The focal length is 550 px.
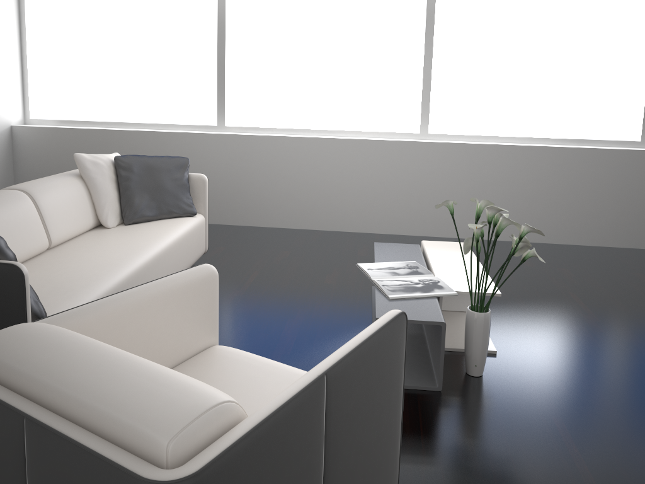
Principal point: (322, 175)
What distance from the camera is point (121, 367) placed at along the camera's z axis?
3.60 feet

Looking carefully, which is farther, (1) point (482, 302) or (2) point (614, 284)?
(2) point (614, 284)

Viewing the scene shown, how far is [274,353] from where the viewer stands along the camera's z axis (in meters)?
2.71

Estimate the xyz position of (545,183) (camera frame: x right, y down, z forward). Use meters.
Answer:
(1.97, 0.07, 4.90)

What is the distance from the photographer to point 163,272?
3203 millimetres

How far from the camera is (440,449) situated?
6.56 feet

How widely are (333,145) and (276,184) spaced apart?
0.65 m

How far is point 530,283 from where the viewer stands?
3864 millimetres

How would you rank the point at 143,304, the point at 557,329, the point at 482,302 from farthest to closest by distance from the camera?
1. the point at 557,329
2. the point at 482,302
3. the point at 143,304

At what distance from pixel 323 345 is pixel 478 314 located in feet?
2.63

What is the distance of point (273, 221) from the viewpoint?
5.25m

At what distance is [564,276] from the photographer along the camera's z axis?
13.2 feet

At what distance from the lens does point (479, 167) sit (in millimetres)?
4951

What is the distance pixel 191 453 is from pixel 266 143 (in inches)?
169

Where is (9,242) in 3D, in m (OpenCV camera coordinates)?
(-1.53, 0.33, 2.71)

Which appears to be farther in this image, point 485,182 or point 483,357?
point 485,182

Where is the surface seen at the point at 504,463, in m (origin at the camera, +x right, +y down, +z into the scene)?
(0.64, 1.00, 1.93)

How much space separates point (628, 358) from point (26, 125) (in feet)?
18.0

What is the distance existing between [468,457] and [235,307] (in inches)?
65.9

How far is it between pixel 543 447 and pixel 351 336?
1.12 meters

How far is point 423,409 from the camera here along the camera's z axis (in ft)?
7.41

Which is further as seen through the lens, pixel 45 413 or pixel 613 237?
pixel 613 237

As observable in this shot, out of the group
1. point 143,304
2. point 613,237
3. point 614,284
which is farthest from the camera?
point 613,237
